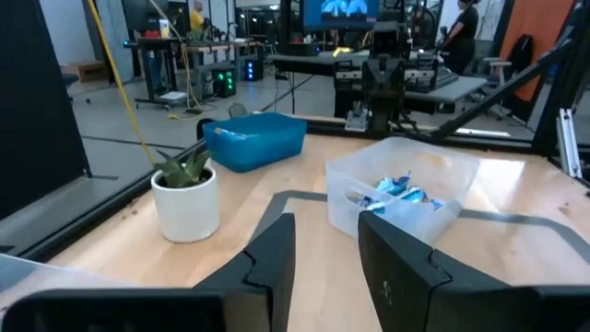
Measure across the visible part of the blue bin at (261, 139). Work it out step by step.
Physical size: about 19.5 cm
Edge pixels: (209, 150), (304, 133)
Apparent size = sqrt((304 - 209)^2 + (150 - 133)^2) = 97 px
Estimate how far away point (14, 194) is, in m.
1.604
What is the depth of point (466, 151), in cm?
69.3
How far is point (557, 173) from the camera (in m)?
0.584
